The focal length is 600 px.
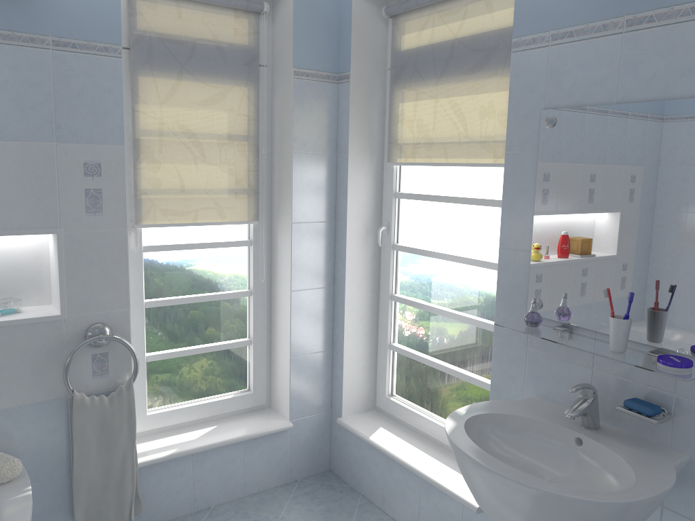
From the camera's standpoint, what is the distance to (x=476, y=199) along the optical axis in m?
2.50

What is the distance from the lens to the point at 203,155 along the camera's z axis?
276cm

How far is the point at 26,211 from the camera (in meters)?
2.23

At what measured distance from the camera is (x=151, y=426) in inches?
111

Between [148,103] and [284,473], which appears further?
[284,473]

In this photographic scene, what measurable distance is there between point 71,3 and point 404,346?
2.03m

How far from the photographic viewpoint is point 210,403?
9.74ft

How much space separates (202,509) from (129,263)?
120 cm

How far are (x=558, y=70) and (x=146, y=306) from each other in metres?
1.96

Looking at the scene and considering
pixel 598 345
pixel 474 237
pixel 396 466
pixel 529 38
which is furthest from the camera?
pixel 396 466

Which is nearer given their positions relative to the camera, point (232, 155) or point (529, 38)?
point (529, 38)

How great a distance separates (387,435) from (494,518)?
1.26m

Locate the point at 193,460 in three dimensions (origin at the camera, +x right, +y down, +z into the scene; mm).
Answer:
(-707, 918, 2754)

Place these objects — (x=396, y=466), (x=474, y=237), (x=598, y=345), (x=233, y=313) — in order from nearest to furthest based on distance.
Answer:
(x=598, y=345) → (x=474, y=237) → (x=396, y=466) → (x=233, y=313)

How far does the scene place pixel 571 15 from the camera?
1.86 meters

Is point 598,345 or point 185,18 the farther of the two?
point 185,18

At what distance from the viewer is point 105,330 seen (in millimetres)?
2433

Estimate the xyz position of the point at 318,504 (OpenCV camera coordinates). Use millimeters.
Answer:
(-138, 1171, 2890)

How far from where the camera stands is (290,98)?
2796 mm

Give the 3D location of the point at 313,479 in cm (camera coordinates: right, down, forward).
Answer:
(-17, 114, 311)

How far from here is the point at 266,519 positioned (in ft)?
9.03

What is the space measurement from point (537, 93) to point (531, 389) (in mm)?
1001

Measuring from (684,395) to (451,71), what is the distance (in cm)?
154
